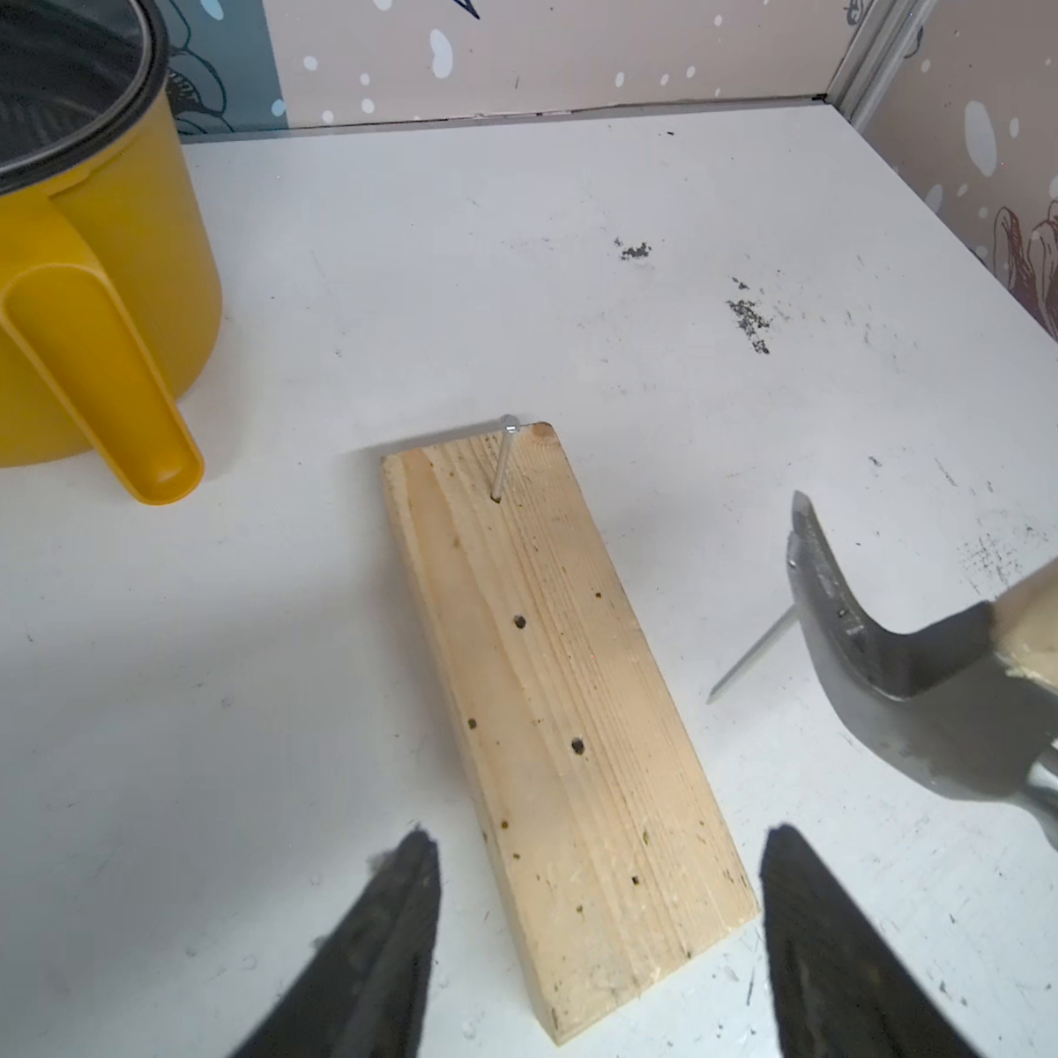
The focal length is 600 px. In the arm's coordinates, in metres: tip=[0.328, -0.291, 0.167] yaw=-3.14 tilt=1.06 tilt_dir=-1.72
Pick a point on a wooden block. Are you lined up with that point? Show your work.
Wooden block: pixel (622, 879)
Going straight down, the gripper lands at: (500, 890)
Error right in the image ≈ 0.040 m
Error up in the image ≈ 0.003 m
Image right, in the arm's axes = (cos(yaw), sin(yaw)) = (cos(-3.14), sin(-3.14)) = (-1.000, -0.002)
Image up, in the arm's axes = (-sin(yaw), cos(yaw)) = (0.002, -1.000)
Move = error right · image right + error up · image up = 0.040 · (-1.000, -0.002) + 0.003 · (0.002, -1.000) = (-0.040, -0.003) m
New position = tip + move = (0.328, -0.291) + (-0.040, -0.003) = (0.288, -0.294) m
Distance to move = √((-0.040)² + (-0.003)²) = 0.040 m
Lined up (within 0.02 m)? 0.040 ≥ 0.02, so no
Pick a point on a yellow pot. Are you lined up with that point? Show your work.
Yellow pot: pixel (34, 302)
Going straight down, the gripper lands at: (500, 890)
Error right in the image ≈ -0.149 m
Error up in the image ≈ 0.126 m
Image right, in the arm's axes = (cos(yaw), sin(yaw)) = (cos(-3.14), sin(-3.14)) = (-1.000, -0.002)
Image up, in the arm's axes = (-sin(yaw), cos(yaw)) = (0.002, -1.000)
Move = error right · image right + error up · image up = -0.149 · (-1.000, -0.002) + 0.126 · (0.002, -1.000) = (0.149, -0.126) m
New position = tip + move = (0.328, -0.291) + (0.149, -0.126) = (0.477, -0.417) m
Distance to move = √(0.149² + (-0.126)²) = 0.195 m
Lined up (within 0.02 m)? 0.195 ≥ 0.02, so no
